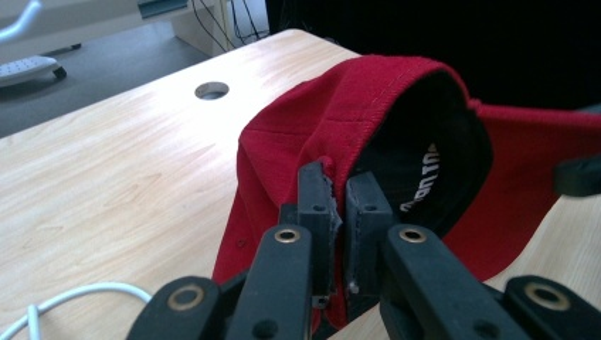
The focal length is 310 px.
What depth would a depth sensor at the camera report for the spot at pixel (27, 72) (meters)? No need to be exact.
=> 1.40m
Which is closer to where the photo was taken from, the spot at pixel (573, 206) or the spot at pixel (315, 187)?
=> the spot at pixel (315, 187)
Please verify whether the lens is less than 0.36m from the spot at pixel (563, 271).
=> yes
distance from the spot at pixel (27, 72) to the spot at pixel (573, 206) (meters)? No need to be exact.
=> 1.93m
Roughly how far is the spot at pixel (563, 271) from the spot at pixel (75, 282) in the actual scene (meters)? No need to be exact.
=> 0.41m
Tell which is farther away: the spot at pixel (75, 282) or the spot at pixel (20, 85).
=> the spot at pixel (20, 85)
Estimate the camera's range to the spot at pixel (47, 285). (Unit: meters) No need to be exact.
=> 0.25m
